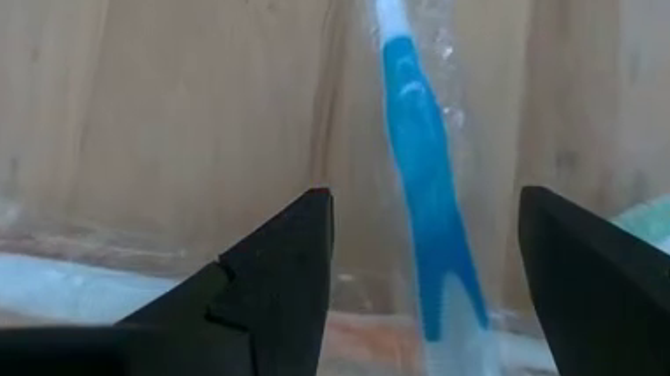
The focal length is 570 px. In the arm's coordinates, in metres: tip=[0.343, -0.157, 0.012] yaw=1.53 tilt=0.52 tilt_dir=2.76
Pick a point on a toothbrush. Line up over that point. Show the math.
Toothbrush: at (461, 359)
Going straight down, the gripper lands at: (403, 204)
Gap right in the picture ≈ 0.012 m
Gap up in the picture ≈ -0.034 m
Picture right, in the arm's axes = (cos(yaw), sin(yaw)) = (cos(1.53), sin(1.53)) = (0.041, 0.999)
Picture up, in the arm's axes = (-sin(yaw), cos(yaw)) = (-0.999, 0.041)
Move = gap right × picture right + gap up × picture up = 0.012 × (0.041, 0.999) + (-0.034) × (-0.999, 0.041) = (0.034, 0.011) m
New position = tip + move = (0.343, -0.157) + (0.034, 0.011) = (0.377, -0.146) m
Length of the move = √(0.034² + 0.011²) = 0.036 m
Lined up to begin with (within 0.02 m)? 0.036 ≥ 0.02, so no
